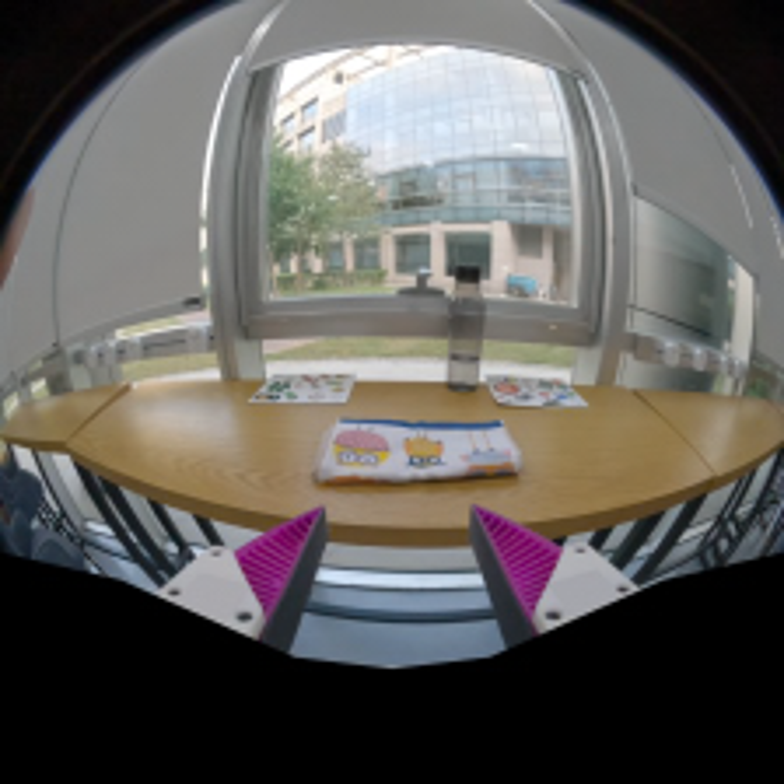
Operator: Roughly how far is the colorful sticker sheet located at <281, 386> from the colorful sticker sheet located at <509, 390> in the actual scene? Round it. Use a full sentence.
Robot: Taking depth into account, the colorful sticker sheet located at <281, 386> and the colorful sticker sheet located at <509, 390> are 49 cm apart.
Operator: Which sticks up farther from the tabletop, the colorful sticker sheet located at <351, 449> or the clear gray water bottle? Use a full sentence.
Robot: The one that's taller is the clear gray water bottle.
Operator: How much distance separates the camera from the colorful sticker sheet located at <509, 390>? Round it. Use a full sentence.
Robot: The camera depth at the colorful sticker sheet located at <509, 390> is 61 cm.
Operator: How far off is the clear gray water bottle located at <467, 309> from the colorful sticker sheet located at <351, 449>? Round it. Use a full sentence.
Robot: The straight-line distance between the colorful sticker sheet located at <351, 449> and the clear gray water bottle located at <467, 309> is 33 cm.
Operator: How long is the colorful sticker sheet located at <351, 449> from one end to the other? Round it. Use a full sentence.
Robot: The physical length of the colorful sticker sheet located at <351, 449> comes to roughly 27 cm.
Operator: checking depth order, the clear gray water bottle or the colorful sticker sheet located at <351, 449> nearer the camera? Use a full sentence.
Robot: Between the clear gray water bottle and the colorful sticker sheet located at <351, 449>, the lens is nearest to the colorful sticker sheet.
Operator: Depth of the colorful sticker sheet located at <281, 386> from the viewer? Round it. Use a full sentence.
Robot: From where the picture was taken, the colorful sticker sheet located at <281, 386> is about 65 cm away.
